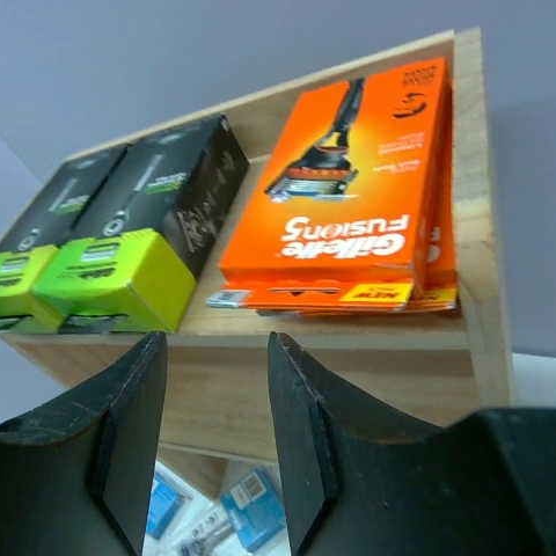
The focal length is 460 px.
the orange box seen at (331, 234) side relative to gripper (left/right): Right
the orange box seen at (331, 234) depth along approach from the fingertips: 8 cm
